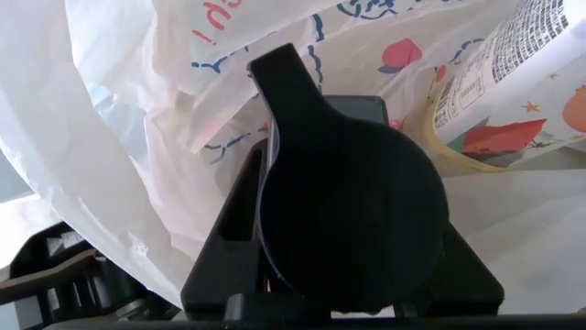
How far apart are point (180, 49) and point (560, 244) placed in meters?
0.215

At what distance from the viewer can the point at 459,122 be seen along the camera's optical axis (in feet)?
0.547

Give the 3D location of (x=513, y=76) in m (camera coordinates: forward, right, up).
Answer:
(0.128, 0.096, 0.037)

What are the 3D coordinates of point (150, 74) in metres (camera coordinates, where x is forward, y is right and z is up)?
(0.152, -0.073, 0.045)

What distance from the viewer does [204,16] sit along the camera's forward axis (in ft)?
0.546

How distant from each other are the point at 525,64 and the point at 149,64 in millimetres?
171

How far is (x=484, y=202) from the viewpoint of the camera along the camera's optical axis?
16.5cm

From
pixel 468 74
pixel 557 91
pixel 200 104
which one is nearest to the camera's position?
pixel 557 91

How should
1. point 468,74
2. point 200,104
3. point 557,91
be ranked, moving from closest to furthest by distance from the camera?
point 557,91
point 468,74
point 200,104

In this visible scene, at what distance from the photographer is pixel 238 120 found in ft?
0.680

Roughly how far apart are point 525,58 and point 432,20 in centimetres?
8.5

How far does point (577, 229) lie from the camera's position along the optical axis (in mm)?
138

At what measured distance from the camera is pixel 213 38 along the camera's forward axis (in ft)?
0.588

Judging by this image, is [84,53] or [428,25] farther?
[428,25]

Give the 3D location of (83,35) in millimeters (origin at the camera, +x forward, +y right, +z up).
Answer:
(137, -97, 59)

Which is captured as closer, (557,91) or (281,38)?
(557,91)

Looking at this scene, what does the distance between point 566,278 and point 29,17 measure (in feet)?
0.765

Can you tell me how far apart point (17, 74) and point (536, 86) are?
0.192 metres

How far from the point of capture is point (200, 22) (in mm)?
168

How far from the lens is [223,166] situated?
20.4cm

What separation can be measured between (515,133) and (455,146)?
0.036m

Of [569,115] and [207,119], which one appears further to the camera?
[207,119]

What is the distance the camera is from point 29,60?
10.0cm
